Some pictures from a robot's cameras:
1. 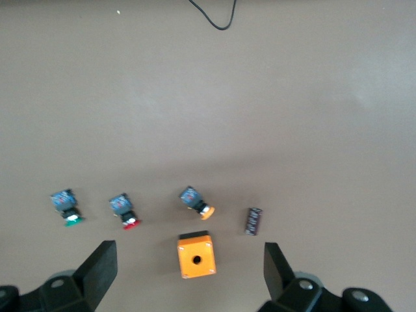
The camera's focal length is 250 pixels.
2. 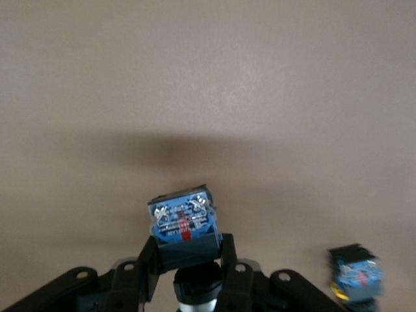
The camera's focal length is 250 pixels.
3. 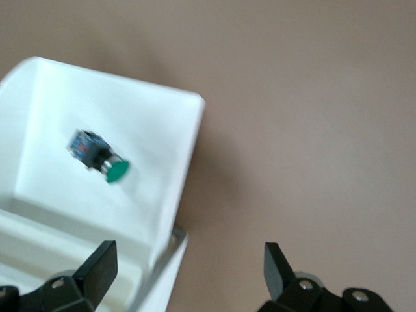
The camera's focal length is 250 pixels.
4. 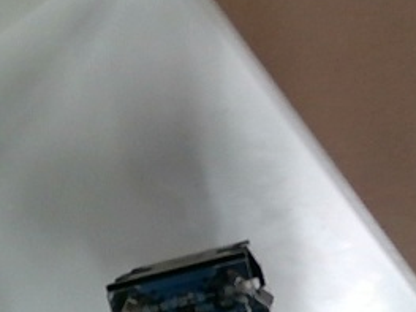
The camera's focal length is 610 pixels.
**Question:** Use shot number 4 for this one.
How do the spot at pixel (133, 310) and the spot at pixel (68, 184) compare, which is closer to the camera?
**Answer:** the spot at pixel (133, 310)

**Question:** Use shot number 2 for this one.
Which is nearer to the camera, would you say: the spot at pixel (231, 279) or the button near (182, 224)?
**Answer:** the spot at pixel (231, 279)

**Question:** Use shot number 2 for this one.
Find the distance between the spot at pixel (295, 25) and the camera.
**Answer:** ~8.6in

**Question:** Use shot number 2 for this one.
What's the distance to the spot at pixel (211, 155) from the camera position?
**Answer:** ~9.3in

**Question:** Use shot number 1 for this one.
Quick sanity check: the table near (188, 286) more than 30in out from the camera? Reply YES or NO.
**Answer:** NO

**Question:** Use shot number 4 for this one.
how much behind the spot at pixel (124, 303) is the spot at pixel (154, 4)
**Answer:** ~3.5in

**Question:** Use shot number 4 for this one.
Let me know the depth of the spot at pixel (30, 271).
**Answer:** ~9.2in

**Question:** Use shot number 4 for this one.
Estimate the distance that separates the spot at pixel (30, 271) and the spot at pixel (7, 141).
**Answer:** ~1.9in

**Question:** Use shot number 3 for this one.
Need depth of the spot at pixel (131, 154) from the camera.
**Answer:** ~13.9in

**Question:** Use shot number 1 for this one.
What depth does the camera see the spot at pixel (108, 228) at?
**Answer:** ~23.2in

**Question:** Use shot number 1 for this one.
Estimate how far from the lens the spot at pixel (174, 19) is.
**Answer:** ~21.8in

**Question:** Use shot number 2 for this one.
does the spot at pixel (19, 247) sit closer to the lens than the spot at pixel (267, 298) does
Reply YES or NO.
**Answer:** NO

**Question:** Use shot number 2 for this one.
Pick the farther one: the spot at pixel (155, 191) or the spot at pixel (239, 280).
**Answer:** the spot at pixel (155, 191)

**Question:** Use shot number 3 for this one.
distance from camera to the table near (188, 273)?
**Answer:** ~16.9in

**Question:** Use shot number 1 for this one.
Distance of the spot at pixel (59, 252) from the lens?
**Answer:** ~22.9in

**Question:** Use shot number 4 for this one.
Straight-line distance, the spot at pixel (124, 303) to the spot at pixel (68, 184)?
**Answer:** ~3.8in

